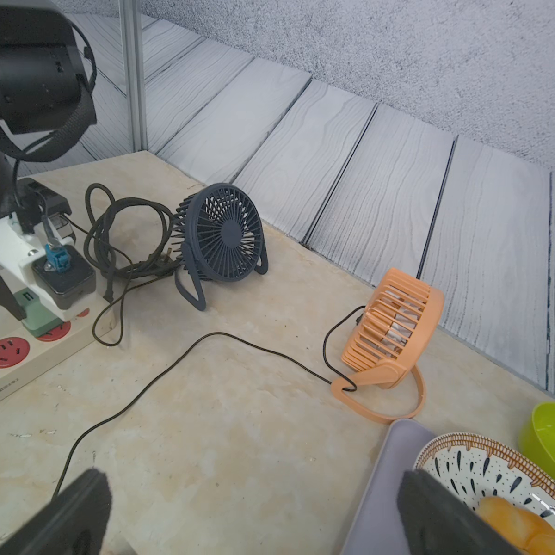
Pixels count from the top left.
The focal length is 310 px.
Q1. How far does the hand have to reach forward to get level with the dark blue fan seen at column 218, row 230?
A1. To be level with the dark blue fan seen at column 218, row 230, the gripper must still advance 34.3 cm.

Q2. The orange desk fan seen at column 394, row 330 — how far ahead of the fingertips along the approach axis?
A2. Only counting the approach direction, the orange desk fan seen at column 394, row 330 is forward of the fingertip plane by 21.6 cm.

Q3. Hey, is the hand aimed at the dark blue fan seen at column 218, row 230 to within about 2 cm? Write 1 for yes and 0 for no.
A3. 0

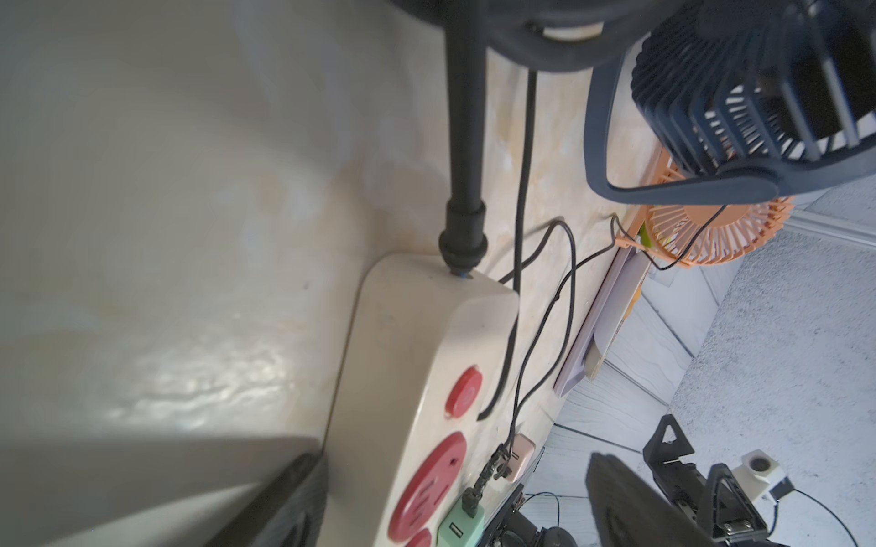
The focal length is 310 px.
Q4. How far does the hand have to reach forward to get level with the green plug adapter?
A4. To be level with the green plug adapter, the gripper must still advance 7.6 cm.

Q5. Hey, is the hand aimed at the red switch seen at column 463, row 394 to within about 5 cm? Write 1 for yes and 0 for no.
A5. 1

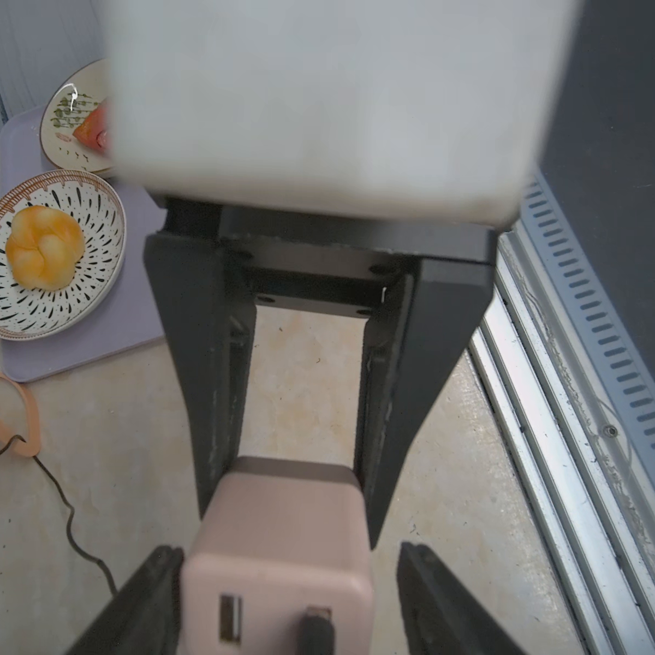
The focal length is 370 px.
Q6. How far does the hand have to reach forward to get level with the lilac tray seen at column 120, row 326?
A6. To be level with the lilac tray, the gripper must still advance 31.0 cm.

